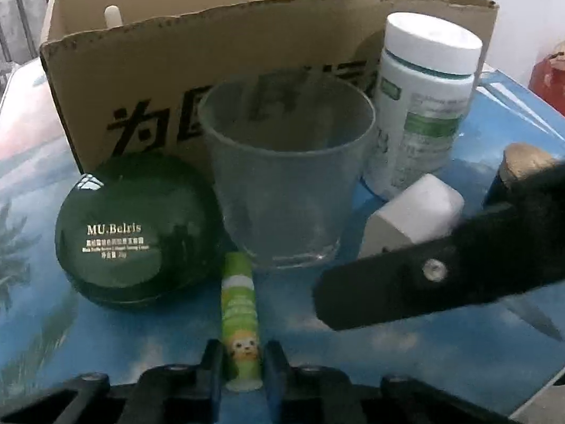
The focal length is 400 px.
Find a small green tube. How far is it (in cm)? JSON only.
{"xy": [240, 320], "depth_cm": 15.6}
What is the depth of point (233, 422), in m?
0.16
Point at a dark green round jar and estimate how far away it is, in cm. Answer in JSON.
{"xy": [133, 241], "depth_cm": 15.6}
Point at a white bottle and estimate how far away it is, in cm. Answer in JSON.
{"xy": [424, 108], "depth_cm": 17.1}
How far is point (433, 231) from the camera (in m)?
0.16
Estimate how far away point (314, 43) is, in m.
0.19
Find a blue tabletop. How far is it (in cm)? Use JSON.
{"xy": [27, 309], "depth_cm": 19.5}
